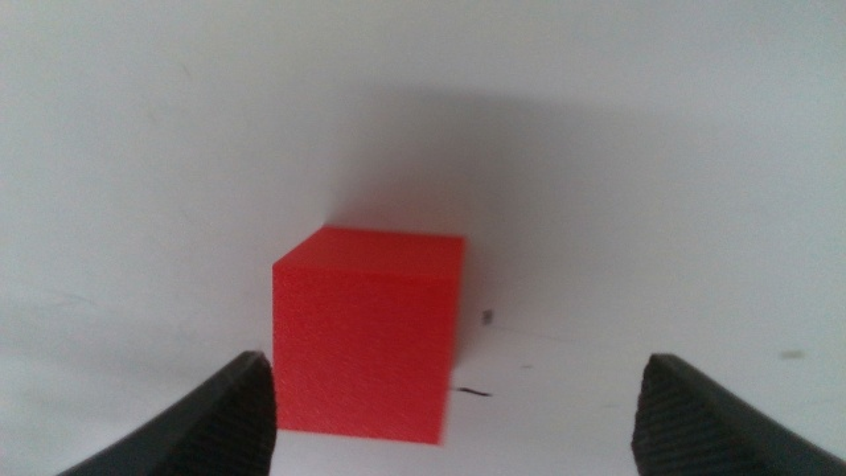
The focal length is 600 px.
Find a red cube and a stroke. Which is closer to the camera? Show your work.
Red cube: at (368, 329), depth ≈ 15.3 cm
Stroke: at (472, 392), depth ≈ 20.6 cm
Depths: 15.3 < 20.6
Answer: red cube
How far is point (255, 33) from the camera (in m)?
0.18
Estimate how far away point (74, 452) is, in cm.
22.9
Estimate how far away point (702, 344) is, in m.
0.19
